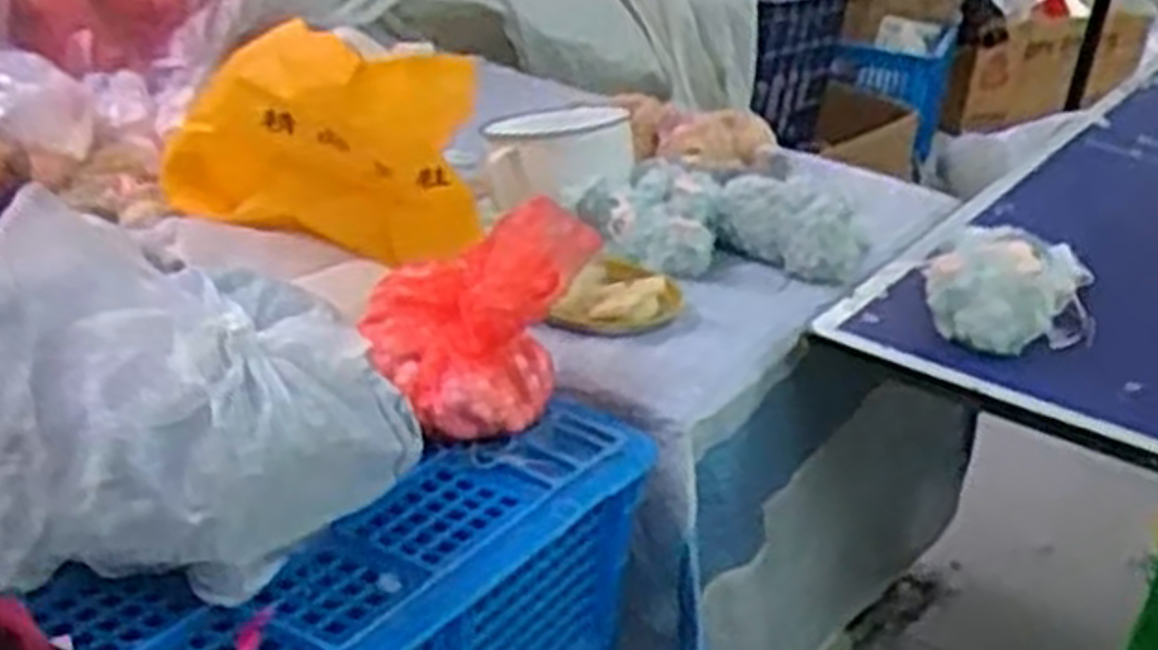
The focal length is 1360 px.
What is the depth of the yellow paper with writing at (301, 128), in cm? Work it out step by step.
Edges: (160, 187), (468, 187)
Actual size ≈ 24.6 cm
Size in pixels = 468 − 160 = 308 px
Depth = focal length × actual size / size in pixels = 1360 × 24.6 / 308 = 108.6 cm
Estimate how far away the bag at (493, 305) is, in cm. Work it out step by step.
Edges: (370, 357), (599, 240)
Actual size ≈ 17.6 cm
Size in pixels = √((599 − 370)² + (357 − 240)²) = 257 px
Depth = focal length × actual size / size in pixels = 1360 × 17.6 / 257 = 93.1 cm
